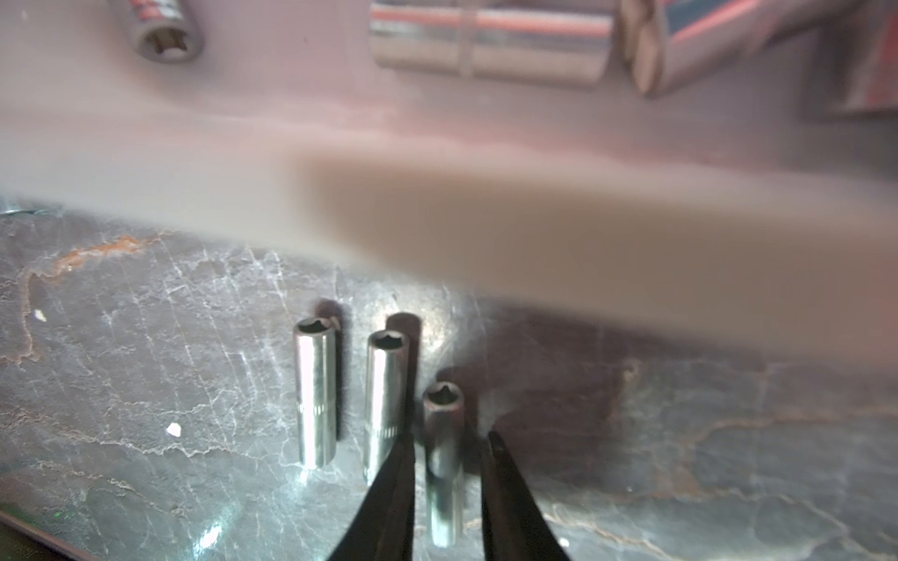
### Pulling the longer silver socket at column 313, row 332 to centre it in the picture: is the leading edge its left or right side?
right

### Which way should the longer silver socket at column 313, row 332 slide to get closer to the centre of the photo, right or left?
right

